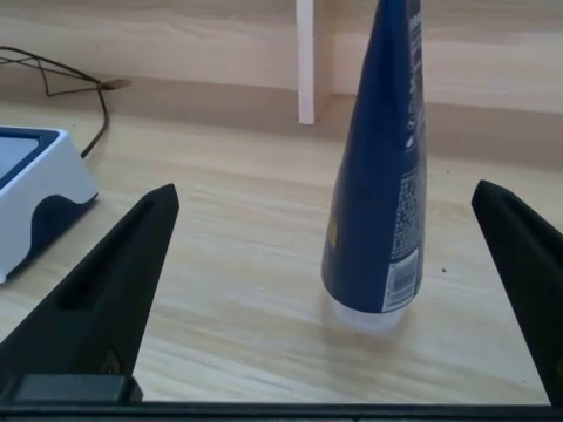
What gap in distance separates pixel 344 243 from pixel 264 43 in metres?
0.402

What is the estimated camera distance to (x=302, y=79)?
41.8 cm

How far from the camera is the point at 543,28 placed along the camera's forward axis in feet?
1.145

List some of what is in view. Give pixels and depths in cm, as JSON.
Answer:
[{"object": "blue tube", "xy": [378, 176], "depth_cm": 14.5}]

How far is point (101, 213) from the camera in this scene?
0.337 m

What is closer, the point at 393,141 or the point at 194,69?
the point at 393,141

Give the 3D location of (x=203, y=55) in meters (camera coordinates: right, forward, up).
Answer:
(-0.109, 0.543, 0.218)

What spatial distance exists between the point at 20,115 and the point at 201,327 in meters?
0.464

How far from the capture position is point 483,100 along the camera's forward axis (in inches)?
16.09

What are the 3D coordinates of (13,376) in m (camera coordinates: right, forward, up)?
(-0.042, 0.062, -0.026)

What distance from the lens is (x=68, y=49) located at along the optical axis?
2.008 feet

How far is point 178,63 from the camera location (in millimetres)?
564

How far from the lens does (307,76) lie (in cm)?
41.5

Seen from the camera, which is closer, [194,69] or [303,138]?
[303,138]

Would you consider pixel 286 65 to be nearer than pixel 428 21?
No

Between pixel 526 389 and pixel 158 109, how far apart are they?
0.495m

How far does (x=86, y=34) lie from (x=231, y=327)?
551 mm

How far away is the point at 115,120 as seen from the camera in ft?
1.644
